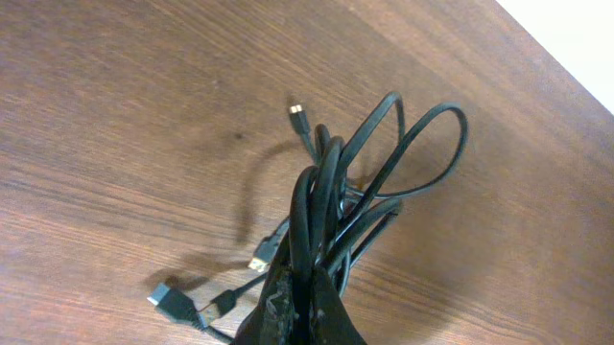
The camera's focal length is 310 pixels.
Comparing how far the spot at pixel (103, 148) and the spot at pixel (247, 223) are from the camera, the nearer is the spot at pixel (103, 148).
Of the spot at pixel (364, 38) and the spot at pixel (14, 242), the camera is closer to the spot at pixel (14, 242).
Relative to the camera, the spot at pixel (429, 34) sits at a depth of 37.2 centimeters.
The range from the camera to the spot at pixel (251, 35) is 28.4 centimeters.
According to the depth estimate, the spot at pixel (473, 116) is 40.6 centimeters from the camera.
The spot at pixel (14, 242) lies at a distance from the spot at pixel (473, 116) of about 47.9 centimeters.
